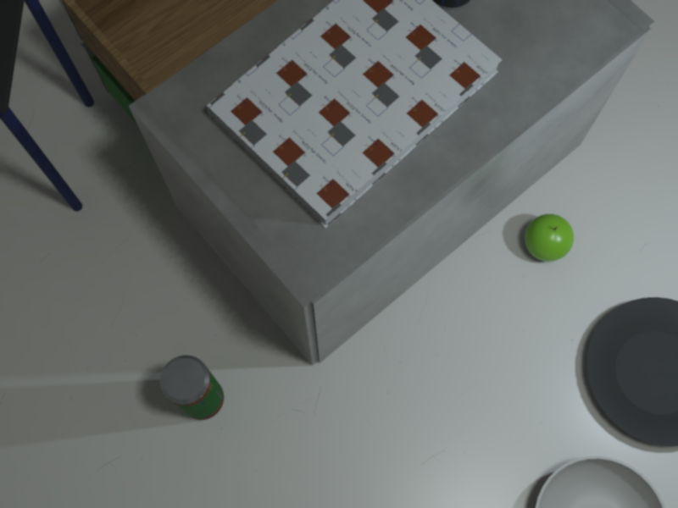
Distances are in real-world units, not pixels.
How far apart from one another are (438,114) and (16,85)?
2.136ft

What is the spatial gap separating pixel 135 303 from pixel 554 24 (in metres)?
0.599

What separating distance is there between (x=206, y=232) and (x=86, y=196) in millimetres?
200

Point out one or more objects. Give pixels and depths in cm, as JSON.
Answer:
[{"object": "can", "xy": [191, 387], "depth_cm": 90.9}]

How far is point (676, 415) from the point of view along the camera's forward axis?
3.369 feet

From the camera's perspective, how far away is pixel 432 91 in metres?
0.839

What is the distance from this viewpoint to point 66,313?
1.073 metres

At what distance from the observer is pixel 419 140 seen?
84.5 cm

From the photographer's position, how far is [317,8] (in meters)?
0.897

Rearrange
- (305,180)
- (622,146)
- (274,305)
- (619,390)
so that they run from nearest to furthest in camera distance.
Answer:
(305,180) → (274,305) → (619,390) → (622,146)

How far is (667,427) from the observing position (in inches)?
40.00

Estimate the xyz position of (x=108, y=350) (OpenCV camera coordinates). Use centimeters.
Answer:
(-28.5, 12.0, 105.8)

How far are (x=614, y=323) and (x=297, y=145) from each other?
48.5 centimetres

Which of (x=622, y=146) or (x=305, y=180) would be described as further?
(x=622, y=146)

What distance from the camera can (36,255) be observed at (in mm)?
1098

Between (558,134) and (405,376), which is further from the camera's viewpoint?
(405,376)

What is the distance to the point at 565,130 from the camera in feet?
3.271

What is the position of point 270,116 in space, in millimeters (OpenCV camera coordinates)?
(-66, -134, 830)
